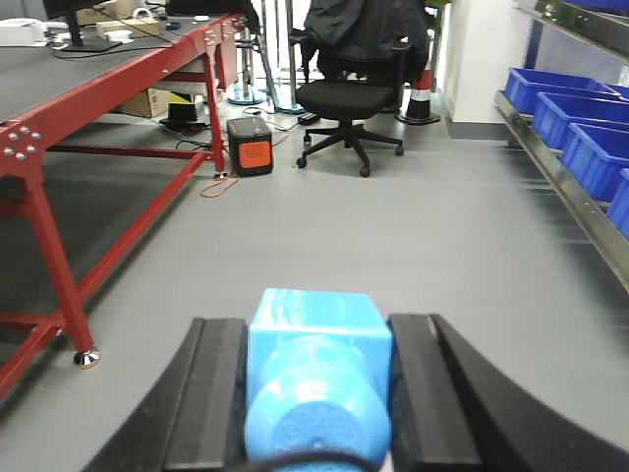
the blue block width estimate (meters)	0.03
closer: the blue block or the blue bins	blue block
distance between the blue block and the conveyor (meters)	1.96
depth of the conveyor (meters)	1.79
